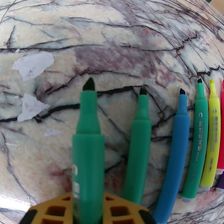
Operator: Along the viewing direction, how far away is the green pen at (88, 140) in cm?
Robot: Roughly 6.0 cm.
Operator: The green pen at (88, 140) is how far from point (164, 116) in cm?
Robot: Roughly 8.2 cm.
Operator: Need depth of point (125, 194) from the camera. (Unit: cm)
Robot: Roughly 9.1 cm.
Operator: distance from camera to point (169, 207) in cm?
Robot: Roughly 9.2 cm.
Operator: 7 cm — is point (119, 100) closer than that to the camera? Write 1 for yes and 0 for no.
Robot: 0
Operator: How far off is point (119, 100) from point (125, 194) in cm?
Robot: Roughly 7.0 cm.
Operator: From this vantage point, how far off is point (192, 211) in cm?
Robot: Roughly 11.1 cm.
